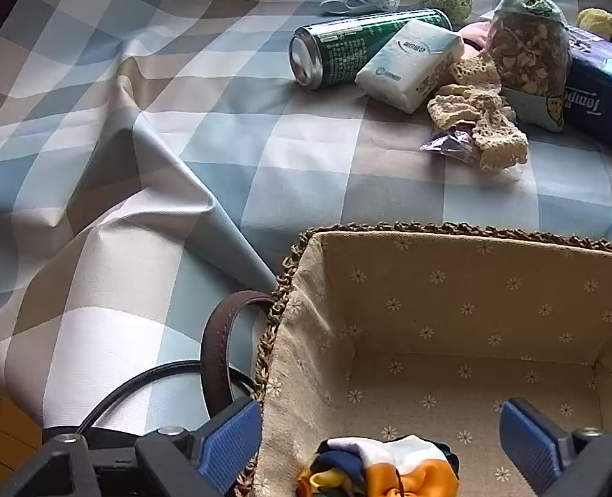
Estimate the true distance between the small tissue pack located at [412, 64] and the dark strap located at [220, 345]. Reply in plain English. ~0.254 metres
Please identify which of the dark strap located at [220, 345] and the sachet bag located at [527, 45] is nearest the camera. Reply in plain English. The dark strap is closer to the camera.
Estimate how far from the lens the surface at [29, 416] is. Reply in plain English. Roughly 0.210 metres.
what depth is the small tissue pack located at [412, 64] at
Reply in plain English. Roughly 0.334 metres from the viewpoint.
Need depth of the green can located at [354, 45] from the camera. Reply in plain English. Approximately 0.362 metres.
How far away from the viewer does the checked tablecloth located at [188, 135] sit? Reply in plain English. About 0.355 metres.
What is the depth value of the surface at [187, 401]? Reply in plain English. It's roughly 0.207 metres from the lens.
